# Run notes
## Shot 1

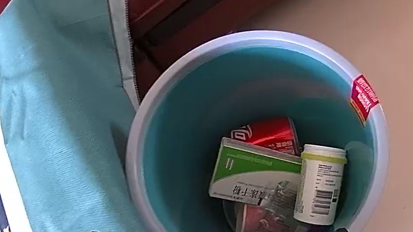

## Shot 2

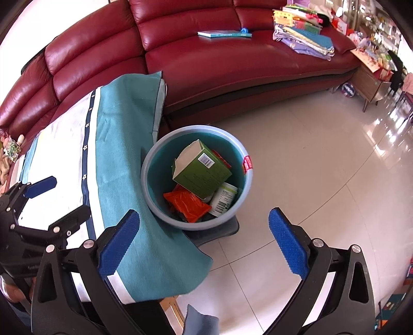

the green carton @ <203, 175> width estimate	12 cm.
